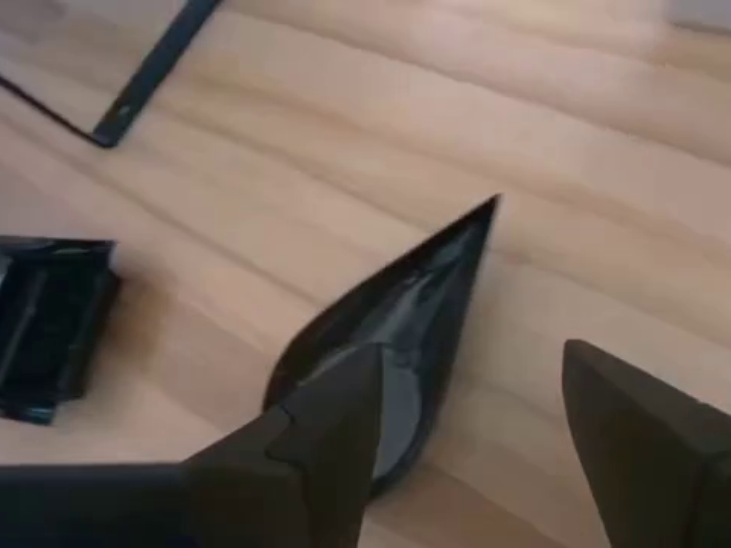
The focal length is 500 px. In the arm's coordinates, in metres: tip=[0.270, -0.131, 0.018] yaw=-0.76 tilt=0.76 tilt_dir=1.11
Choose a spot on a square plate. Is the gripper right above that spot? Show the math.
Square plate: at (23, 323)
Where the gripper would land: (499, 385)
Error right in the picture ~ -0.169 m
Error up in the picture ~ 0.026 m
Picture right, in the arm's axes = (cos(yaw), sin(yaw)) = (cos(-0.76), sin(-0.76)) = (0.725, -0.689)
Picture up, in the arm's axes = (-sin(yaw), cos(yaw)) = (0.689, 0.725)
Move = error right * picture right + error up * picture up = -0.169 * (0.725, -0.689) + 0.026 * (0.689, 0.725) = (-0.105, 0.135) m
Target = tip + move = (0.270, -0.131) + (-0.105, 0.135) = (0.165, 0.004) m
Distance to move = sqrt((-0.105)**2 + 0.135**2) = 0.171 m
Lined up (within 0.02 m)? 0.171 >= 0.02, so no
